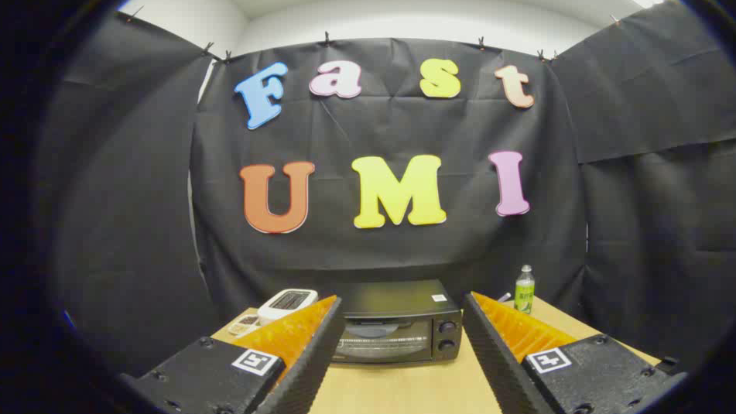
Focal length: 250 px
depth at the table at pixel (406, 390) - 39.7cm.
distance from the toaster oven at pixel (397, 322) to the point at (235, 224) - 77.5cm.
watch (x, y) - Not visible.
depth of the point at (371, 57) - 102.4cm.
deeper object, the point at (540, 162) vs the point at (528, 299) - The point at (540, 162).
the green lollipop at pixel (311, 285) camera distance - Green lollipop not visible.
